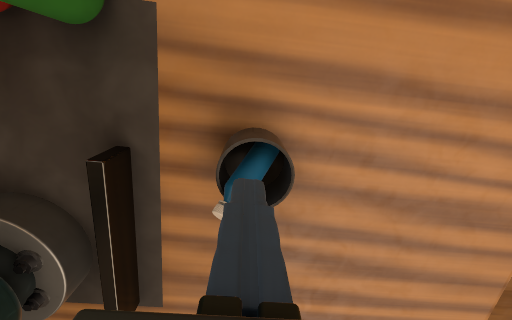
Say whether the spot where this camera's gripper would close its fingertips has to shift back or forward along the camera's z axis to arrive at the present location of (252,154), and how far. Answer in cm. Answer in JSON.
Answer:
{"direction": "forward", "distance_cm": 5.2}

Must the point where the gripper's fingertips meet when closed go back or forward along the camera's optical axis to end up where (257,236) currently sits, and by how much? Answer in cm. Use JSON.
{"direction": "back", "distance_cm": 6.5}

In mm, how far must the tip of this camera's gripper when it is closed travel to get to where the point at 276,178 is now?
99

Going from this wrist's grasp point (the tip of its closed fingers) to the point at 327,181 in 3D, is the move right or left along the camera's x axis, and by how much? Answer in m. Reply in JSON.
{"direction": "right", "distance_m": 0.089}

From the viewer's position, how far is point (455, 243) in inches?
11.90

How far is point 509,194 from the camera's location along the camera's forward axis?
28.2 centimetres

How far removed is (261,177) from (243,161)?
0.023 m

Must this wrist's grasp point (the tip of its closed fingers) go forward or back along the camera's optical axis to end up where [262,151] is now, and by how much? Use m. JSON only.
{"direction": "forward", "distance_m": 0.053}

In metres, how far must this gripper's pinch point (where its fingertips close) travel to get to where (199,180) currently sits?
0.113

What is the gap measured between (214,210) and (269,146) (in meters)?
0.079

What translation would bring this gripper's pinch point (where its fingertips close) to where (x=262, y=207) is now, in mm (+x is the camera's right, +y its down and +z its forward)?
(9, 5, -41)

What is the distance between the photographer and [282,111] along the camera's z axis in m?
0.243

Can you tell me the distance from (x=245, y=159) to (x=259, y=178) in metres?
0.022

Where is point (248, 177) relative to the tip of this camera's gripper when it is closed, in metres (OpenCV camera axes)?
(-0.001, -0.006, 0.039)

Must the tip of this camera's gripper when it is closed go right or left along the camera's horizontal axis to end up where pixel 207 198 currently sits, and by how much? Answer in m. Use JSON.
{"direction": "left", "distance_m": 0.051}

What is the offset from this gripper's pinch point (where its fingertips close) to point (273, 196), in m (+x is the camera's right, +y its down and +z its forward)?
(0.023, 0.015, 0.066)

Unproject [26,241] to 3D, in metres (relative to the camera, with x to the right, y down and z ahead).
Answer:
(-0.227, 0.080, 0.229)

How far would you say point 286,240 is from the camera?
0.293 meters

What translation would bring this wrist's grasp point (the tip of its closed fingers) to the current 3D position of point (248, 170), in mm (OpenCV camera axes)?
(-1, -12, 42)

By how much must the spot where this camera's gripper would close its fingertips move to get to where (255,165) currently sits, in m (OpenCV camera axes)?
(0.005, -0.016, 0.045)
